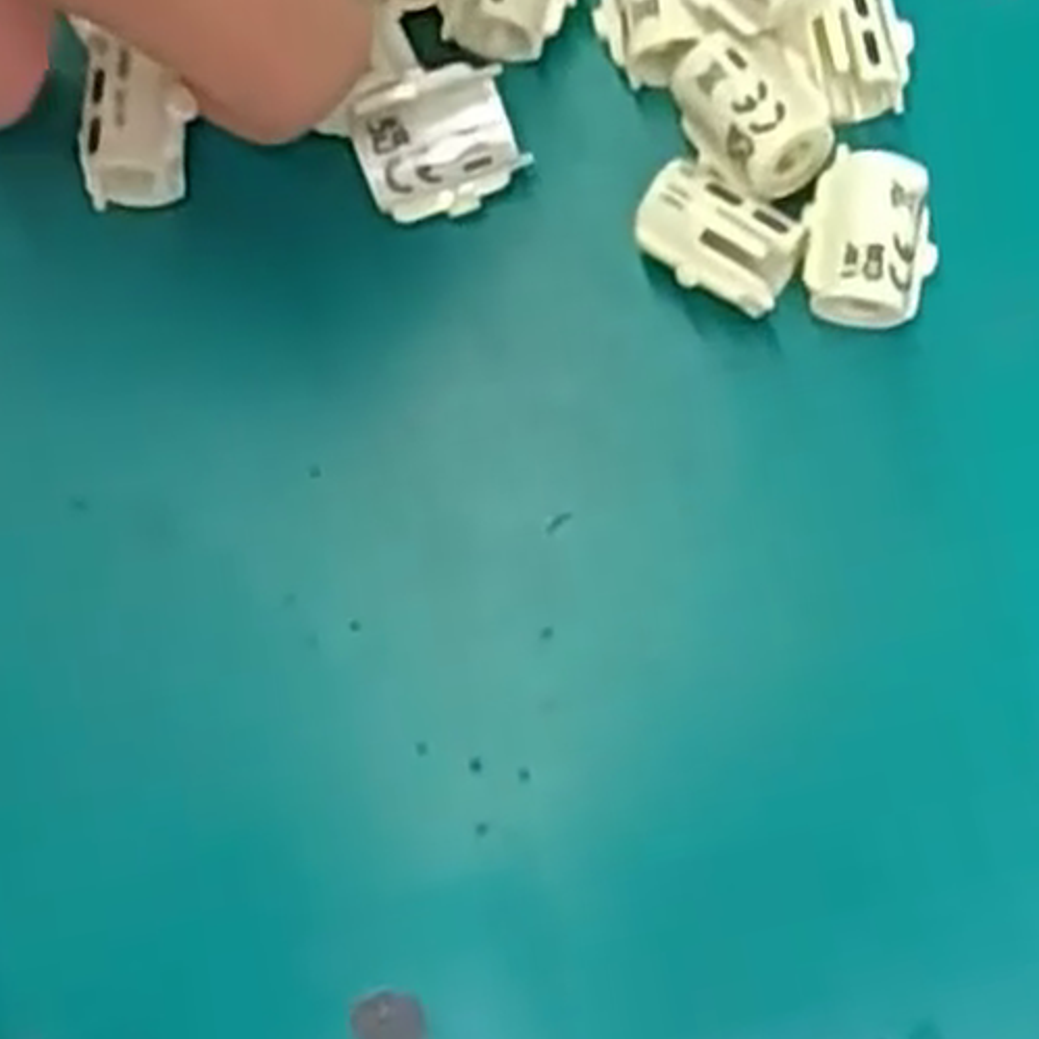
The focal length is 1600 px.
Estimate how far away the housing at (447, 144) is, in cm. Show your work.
Edges: (361, 172), (510, 116)
Real size ≈ 2.3 cm
Size in pixels = sqrt((510 - 361)^2 + (172 - 116)^2) = 159 px
Depth = focal length * real size / size in pixels = 1600 * 2.3 / 159 = 23.1 cm
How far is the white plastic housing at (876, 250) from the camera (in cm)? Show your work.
Edges: (868, 148), (868, 331)
Real size ≈ 2.6 cm
Size in pixels = 331 - 148 = 183 px
Depth = focal length * real size / size in pixels = 1600 * 2.6 / 183 = 22.7 cm
